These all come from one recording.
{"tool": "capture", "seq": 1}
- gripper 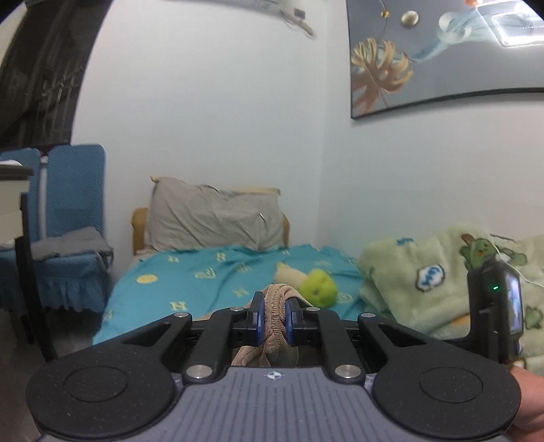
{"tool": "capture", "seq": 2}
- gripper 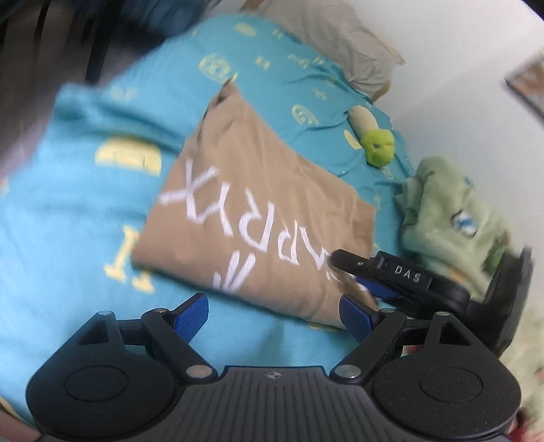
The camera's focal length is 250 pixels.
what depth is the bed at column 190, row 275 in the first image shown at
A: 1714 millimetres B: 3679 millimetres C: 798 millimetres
C: 798 millimetres
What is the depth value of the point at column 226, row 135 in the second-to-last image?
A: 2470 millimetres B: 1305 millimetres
B: 1305 millimetres
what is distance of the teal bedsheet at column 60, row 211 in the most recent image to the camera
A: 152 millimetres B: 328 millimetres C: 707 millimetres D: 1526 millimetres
A: 152 millimetres
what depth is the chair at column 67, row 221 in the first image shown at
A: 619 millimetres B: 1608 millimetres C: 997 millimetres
C: 997 millimetres
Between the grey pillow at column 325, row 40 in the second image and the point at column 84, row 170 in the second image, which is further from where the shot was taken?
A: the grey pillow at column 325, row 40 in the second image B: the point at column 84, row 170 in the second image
A: the grey pillow at column 325, row 40 in the second image
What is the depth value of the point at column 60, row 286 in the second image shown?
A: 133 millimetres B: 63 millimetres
A: 133 millimetres
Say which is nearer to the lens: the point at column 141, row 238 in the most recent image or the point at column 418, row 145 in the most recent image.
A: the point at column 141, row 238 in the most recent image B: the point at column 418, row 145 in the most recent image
A: the point at column 141, row 238 in the most recent image
